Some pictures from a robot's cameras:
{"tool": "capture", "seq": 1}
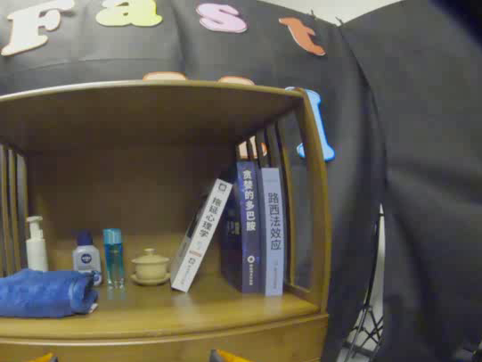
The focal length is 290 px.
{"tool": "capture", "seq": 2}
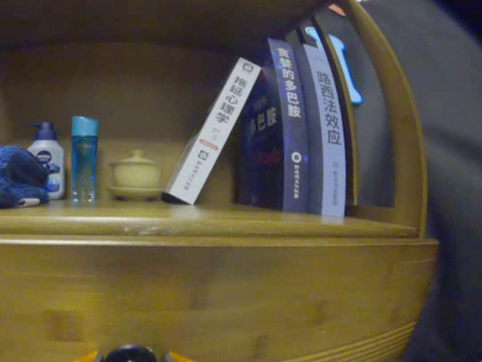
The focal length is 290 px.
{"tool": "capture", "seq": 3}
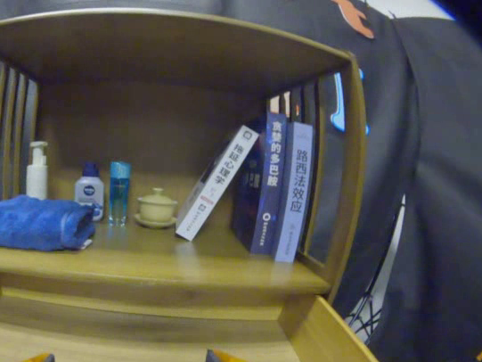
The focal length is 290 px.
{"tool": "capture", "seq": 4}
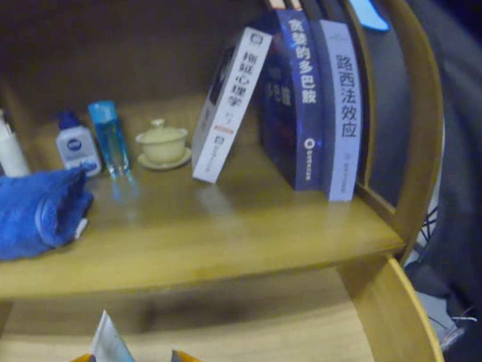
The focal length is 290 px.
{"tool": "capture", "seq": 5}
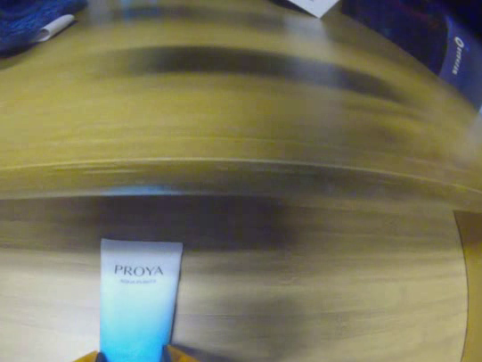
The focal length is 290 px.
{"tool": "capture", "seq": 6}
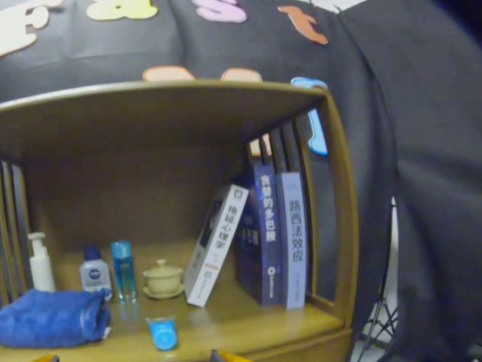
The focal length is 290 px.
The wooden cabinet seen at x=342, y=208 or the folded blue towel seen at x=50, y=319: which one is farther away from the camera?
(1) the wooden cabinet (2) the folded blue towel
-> 1
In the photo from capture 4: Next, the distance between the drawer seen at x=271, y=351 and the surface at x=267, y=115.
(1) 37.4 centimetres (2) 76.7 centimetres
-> 1
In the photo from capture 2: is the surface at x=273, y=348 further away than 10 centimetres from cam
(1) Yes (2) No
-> 1
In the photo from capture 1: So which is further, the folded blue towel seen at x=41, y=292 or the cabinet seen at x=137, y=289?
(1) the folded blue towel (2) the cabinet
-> 2
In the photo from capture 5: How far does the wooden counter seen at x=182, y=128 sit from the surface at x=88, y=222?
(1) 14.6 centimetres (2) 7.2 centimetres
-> 1
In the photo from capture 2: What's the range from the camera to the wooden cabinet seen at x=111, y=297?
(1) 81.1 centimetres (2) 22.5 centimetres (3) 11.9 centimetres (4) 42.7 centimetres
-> 3
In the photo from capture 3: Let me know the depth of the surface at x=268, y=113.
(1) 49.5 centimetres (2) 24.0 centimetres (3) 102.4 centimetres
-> 1
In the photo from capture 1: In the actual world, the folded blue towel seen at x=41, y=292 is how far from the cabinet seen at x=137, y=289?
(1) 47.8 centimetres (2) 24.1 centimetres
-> 2
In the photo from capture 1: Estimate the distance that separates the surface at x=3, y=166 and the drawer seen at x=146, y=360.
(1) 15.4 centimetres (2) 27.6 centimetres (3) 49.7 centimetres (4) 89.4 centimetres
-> 3
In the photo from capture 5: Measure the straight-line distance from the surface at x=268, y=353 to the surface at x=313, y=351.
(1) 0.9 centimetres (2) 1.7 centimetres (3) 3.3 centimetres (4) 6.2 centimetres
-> 3
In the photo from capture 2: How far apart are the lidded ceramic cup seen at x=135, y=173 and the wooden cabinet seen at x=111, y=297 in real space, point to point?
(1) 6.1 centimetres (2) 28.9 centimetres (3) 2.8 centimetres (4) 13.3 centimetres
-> 2
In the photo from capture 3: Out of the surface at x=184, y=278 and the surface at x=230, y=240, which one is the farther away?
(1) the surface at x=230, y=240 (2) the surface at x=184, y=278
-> 1
